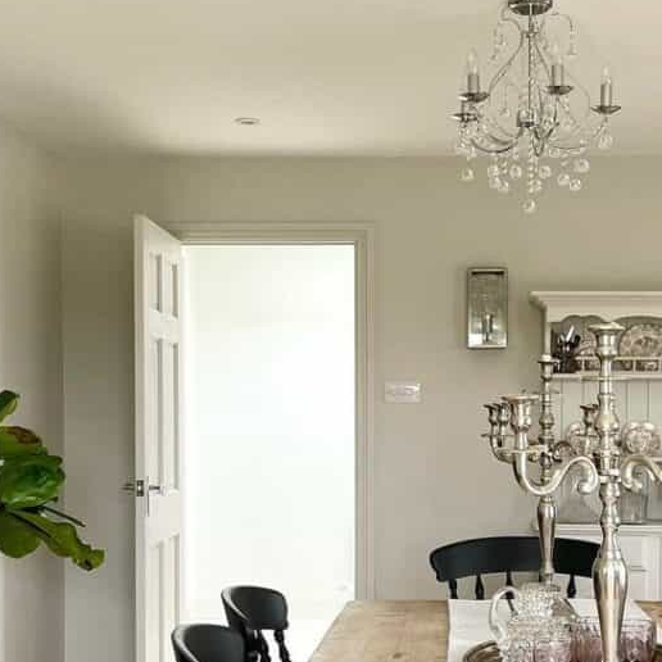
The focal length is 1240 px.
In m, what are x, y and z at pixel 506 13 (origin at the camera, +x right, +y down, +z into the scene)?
(0.49, -0.89, 3.55)

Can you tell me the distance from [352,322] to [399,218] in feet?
7.56

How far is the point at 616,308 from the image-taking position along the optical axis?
516 cm

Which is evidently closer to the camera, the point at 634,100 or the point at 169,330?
the point at 634,100

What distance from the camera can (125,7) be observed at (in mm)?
3623

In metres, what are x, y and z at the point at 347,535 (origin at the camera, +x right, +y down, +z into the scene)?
(0.10, 1.25, 7.52)

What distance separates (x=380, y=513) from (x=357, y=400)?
20.2 inches

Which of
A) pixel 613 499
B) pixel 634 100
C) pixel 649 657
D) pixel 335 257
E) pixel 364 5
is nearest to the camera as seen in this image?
pixel 613 499

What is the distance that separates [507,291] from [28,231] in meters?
2.02

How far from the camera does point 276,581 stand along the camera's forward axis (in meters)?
7.53

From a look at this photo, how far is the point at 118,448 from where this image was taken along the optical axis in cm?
560

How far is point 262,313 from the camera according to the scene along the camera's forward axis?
7.74 m

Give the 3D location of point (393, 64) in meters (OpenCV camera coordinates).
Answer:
(0.21, -0.86, 4.12)

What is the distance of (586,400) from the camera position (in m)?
5.32

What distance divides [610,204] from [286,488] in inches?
119

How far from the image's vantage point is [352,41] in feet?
12.8

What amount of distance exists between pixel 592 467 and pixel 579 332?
3.39 meters

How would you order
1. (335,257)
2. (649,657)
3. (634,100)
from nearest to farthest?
(649,657), (634,100), (335,257)

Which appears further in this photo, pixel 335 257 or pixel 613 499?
pixel 335 257

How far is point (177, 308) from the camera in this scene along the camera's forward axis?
18.5 ft

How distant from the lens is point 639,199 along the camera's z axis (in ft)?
17.8

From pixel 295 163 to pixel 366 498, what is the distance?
151 cm

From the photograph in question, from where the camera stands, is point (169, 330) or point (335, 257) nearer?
point (169, 330)
